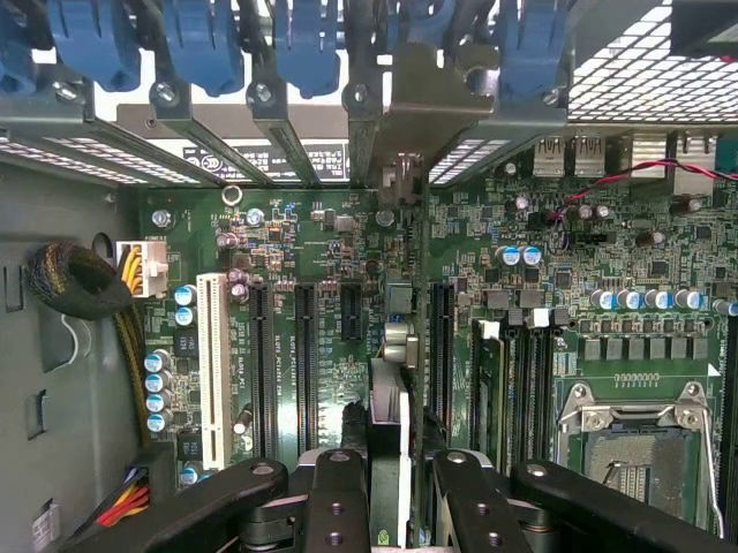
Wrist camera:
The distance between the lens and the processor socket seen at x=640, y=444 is 21.6 centimetres.
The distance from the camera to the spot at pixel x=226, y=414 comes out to 20.3 centimetres.
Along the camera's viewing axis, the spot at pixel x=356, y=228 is 20.7 centimetres out.
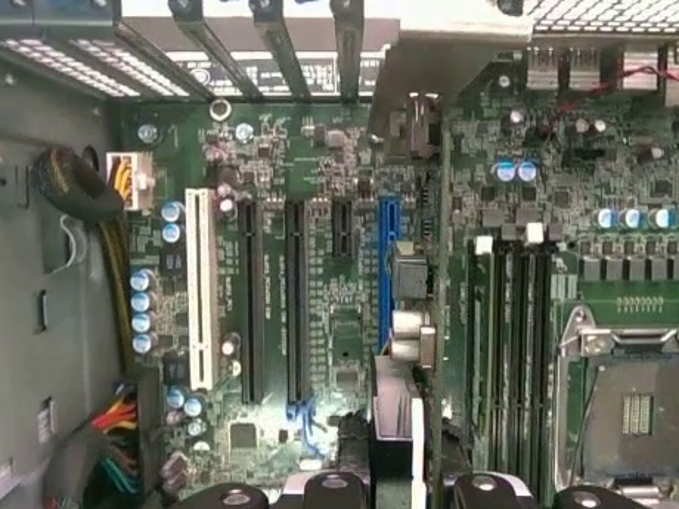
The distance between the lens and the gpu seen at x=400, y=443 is 12.5 centimetres.
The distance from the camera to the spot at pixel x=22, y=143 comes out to 19.6 centimetres.
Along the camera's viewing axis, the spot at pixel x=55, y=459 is 20.7 centimetres out.
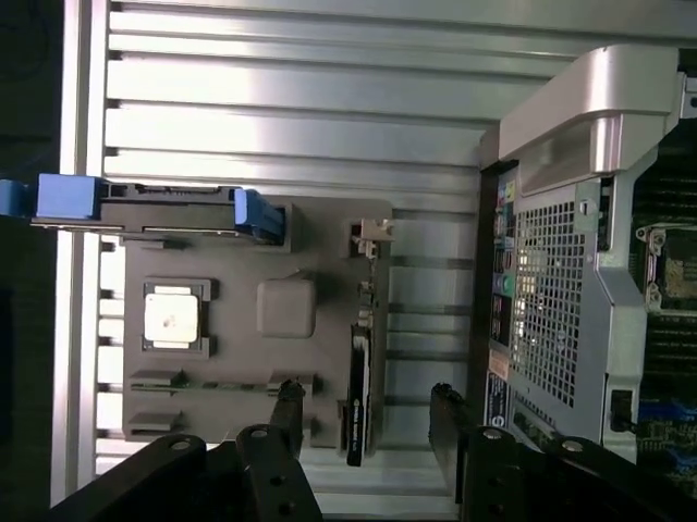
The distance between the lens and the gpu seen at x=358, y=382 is 28.4 centimetres.
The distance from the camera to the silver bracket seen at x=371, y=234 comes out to 23.5 centimetres.
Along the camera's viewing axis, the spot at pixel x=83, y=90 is 35.9 centimetres out.
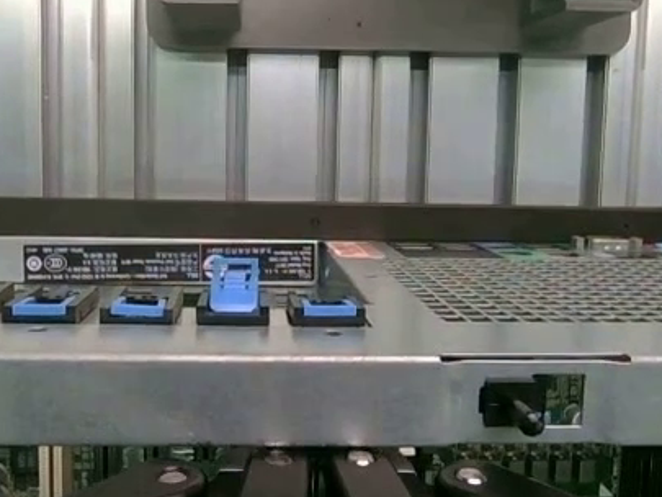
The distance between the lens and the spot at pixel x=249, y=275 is 15.5 centimetres.
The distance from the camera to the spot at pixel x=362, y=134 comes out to 28.4 centimetres.
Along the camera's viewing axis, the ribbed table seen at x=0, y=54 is 25.9 centimetres out.
